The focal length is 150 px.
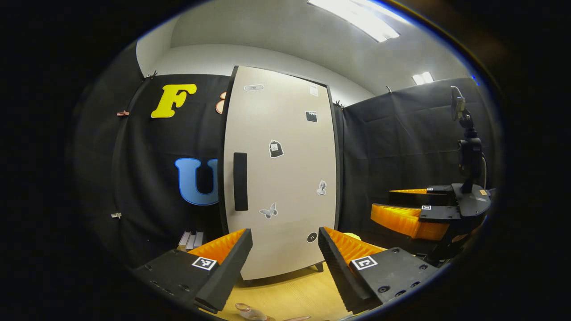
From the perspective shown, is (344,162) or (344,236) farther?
(344,162)

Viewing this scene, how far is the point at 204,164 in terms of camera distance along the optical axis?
70.8 cm

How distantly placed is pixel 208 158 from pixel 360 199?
4.099 feet

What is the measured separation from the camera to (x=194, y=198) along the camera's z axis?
65.4cm

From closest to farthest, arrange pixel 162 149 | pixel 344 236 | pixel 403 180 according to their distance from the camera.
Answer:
pixel 344 236
pixel 162 149
pixel 403 180

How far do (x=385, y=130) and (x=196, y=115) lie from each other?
4.630 feet

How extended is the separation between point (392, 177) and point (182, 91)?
1.703 metres

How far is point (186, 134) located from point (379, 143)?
1418 mm

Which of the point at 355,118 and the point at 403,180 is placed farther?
the point at 355,118

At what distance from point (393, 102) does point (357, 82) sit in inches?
44.09

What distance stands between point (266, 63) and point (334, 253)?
151.1cm

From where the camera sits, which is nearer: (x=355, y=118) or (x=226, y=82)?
(x=226, y=82)

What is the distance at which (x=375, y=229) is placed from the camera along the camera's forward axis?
3.002ft

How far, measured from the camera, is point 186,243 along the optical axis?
356 millimetres

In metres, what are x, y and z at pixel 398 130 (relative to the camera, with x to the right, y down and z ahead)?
(0.906, -0.291, 0.840)

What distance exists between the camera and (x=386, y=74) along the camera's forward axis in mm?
1182

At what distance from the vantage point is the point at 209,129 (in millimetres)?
751

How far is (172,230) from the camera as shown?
1.844 feet

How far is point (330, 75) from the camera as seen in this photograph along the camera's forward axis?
1.399 meters

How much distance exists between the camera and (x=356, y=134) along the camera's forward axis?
1228mm

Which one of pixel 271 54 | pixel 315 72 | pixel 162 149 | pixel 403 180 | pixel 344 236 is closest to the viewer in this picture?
pixel 344 236

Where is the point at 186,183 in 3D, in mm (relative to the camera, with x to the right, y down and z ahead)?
(-537, 133, 647)

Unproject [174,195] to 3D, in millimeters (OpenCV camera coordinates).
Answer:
(-613, 212, 607)
